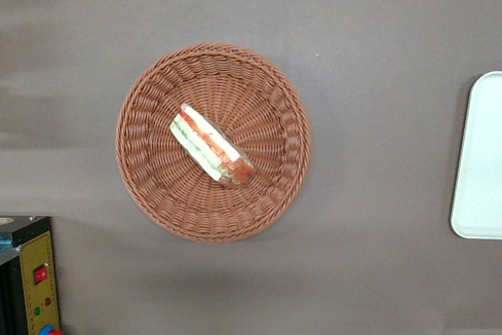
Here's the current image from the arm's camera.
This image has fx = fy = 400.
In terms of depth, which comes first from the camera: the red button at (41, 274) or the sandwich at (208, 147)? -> sandwich
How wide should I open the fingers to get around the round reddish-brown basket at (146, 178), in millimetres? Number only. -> 290
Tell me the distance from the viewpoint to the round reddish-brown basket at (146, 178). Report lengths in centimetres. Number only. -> 63.6
